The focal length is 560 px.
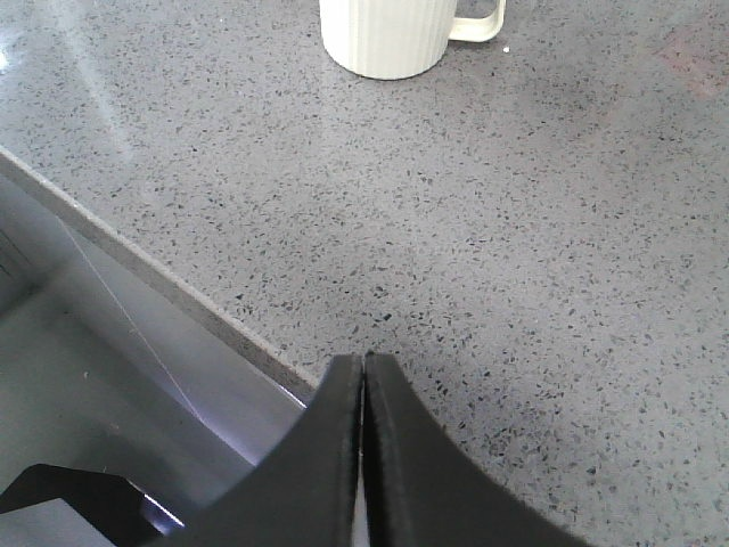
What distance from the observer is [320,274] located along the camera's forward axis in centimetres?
25.3

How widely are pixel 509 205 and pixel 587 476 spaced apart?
0.419 ft

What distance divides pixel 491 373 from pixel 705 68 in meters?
0.248

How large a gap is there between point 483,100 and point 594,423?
183mm

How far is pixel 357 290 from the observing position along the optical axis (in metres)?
0.249

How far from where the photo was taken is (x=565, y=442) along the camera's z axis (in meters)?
0.218

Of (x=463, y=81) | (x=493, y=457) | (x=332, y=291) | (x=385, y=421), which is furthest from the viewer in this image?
(x=463, y=81)

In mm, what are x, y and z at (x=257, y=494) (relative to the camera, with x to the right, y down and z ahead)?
(-12, 28, 68)

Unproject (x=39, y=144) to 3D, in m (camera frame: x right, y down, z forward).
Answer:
(-0.165, -0.059, 0.290)

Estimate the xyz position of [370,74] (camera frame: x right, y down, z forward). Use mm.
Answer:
(6, -106, 321)

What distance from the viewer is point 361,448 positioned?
4.01 inches

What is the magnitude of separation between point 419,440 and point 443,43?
0.951ft

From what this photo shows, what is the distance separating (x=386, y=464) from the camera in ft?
0.245

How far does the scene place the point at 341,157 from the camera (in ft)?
0.955

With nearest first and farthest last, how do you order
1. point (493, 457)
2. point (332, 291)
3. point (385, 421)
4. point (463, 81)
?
1. point (385, 421)
2. point (493, 457)
3. point (332, 291)
4. point (463, 81)

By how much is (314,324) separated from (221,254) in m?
0.056

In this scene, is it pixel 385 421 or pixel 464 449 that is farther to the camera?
pixel 464 449

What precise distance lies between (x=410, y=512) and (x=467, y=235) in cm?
21.5

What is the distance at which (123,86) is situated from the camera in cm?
31.4

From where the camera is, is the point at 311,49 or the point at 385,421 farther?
the point at 311,49

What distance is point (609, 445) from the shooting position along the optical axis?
8.58 inches

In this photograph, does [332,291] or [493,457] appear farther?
[332,291]

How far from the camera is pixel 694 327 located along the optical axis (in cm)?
24.6
